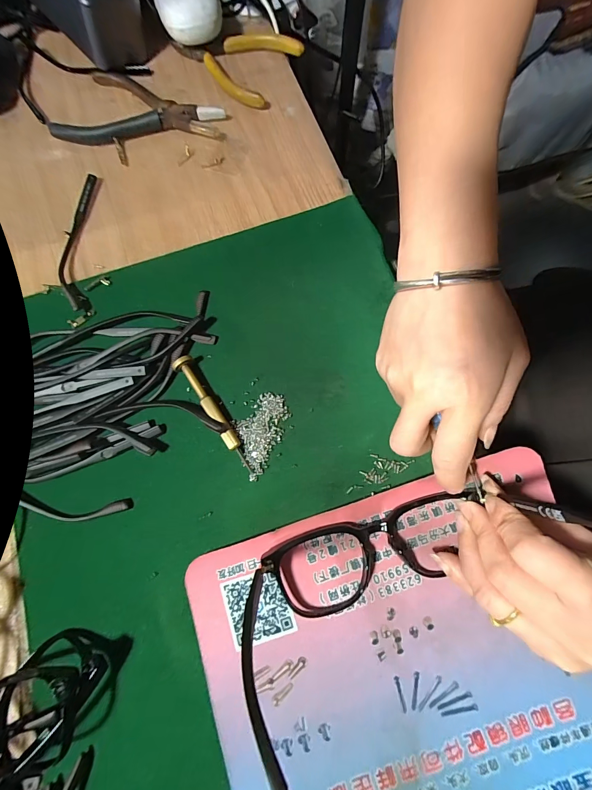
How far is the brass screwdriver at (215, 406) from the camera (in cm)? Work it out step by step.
Edge pixels: (175, 360), (250, 470)
Physical size across the view ≈ 9.3 cm
Size in pixels = sqrt((250 - 175)^2 + (470 - 360)^2) = 133 px
Focal length ≈ 340 px
Distance = focal length * physical size / size in pixels = 340 * 9.3 / 133 = 23.8 cm
